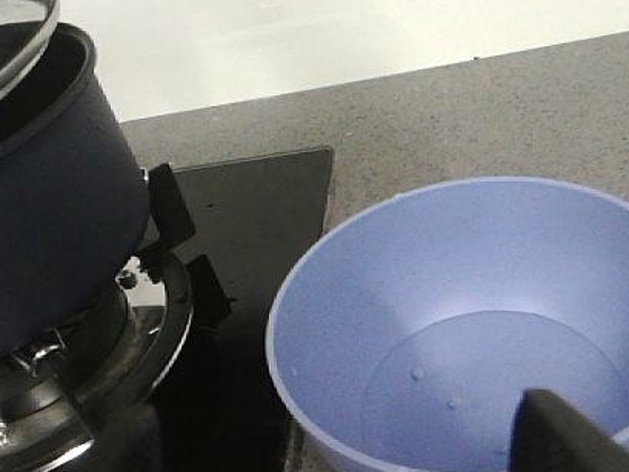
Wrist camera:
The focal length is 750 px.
Less than 100 centimeters from the camera: is that where the spot at x=426, y=100 is?
Options: Yes | No
Answer:
Yes
What's the camera's distance to the spot at x=89, y=462?
Options: 9.3 centimeters | 13.5 centimeters
Answer:
9.3 centimeters
Kindly provide the distance between the spot at x=357, y=386 and the spot at x=89, y=462.
Options: 22.5 centimeters | 11.3 centimeters
Answer:
22.5 centimeters
What's the depth of the spot at x=357, y=386 in this frame?
Options: 31.1 centimeters | 51.7 centimeters
Answer:
31.1 centimeters
If I drew a straight line from the spot at x=94, y=368 to the spot at x=53, y=123, how long would it be?
Options: 21.8 centimeters | 37.0 centimeters | 12.8 centimeters
Answer:
12.8 centimeters
What distance separates the spot at x=346, y=252 from the camera?
Options: 120.5 centimeters | 31.1 centimeters | 61.2 centimeters | 236.9 centimeters
Answer:
31.1 centimeters
Say which is more distant from the camera: the spot at x=94, y=368 or the spot at x=557, y=329.
Options: the spot at x=557, y=329 | the spot at x=94, y=368
Answer:
the spot at x=94, y=368
